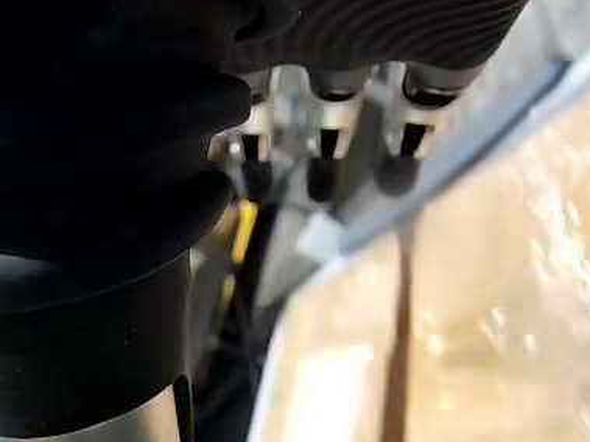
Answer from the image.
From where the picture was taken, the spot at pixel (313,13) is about 75 millimetres away.
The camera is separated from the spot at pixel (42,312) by 57 millimetres.
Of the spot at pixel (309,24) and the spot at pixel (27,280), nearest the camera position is the spot at pixel (27,280).
